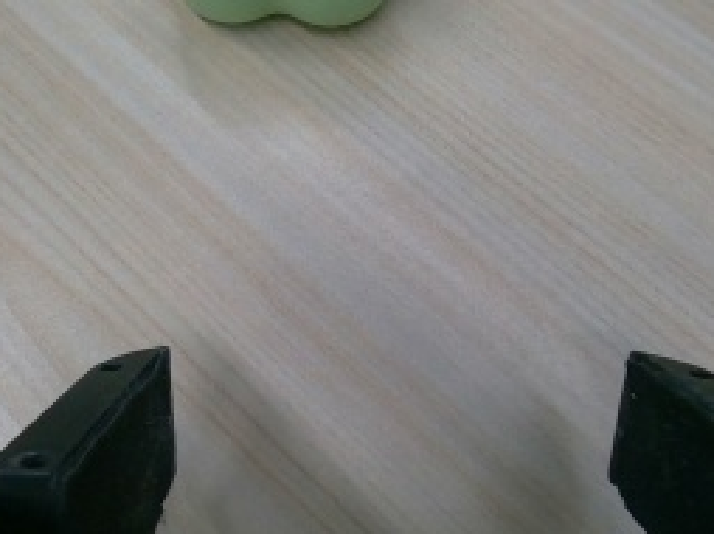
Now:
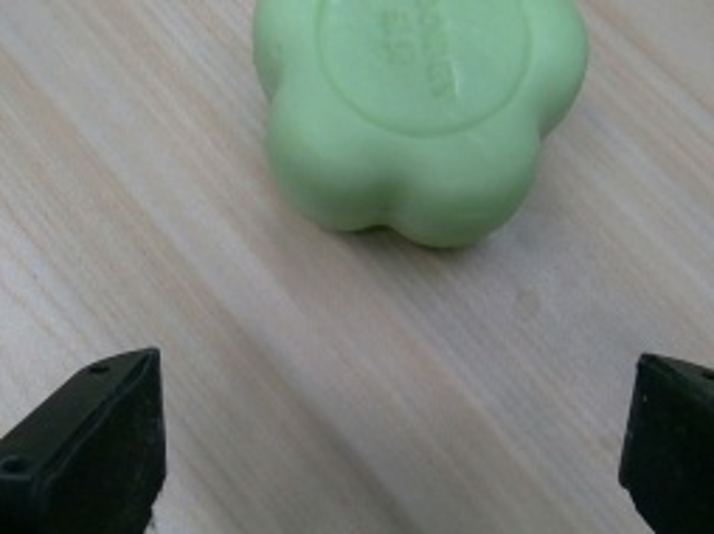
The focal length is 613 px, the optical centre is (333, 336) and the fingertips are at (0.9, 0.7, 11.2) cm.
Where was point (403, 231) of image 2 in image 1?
[296, 15]
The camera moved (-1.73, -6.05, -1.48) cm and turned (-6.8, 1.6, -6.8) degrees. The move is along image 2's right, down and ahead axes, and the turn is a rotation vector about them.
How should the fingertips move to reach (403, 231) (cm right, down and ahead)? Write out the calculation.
In image 1: (296, 15)
Lens distortion: small
With the camera's turn undone = (296, 15) rotated by (6.8, -1.6, 6.8) degrees = (321, -88)
Shift in y = -88 − 231 = -319 px
Pixels from centre = -88 − 336 = -424 px
Depth = (focal length × move down − pixels from centre × move ahead) ÷ shift = (613 × (-6.05) − (-424) × (-1.48)) ÷ (-319) = (-3708.65 − 627.52) ÷ (-319) = -4336.17 ÷ (-319) = 13.6 cm
Right of the camera = (x − centre x) × depth ÷ focal length = (403 − 333) × 13.6 ÷ 613 = 1.6 cm
Down from the camera = (y − centre y) × depth ÷ focal length = (231 − 336) × 13.6 ÷ 613 = -2.3 cm
Offset = (right, down, depth) − fingertips = (1.6, -2.3, 13.6) − (0.9, 0.7, 11.2) = (0.7, -3.0, 2.4) cm
If I closed now, would that point be between the fingertips? no
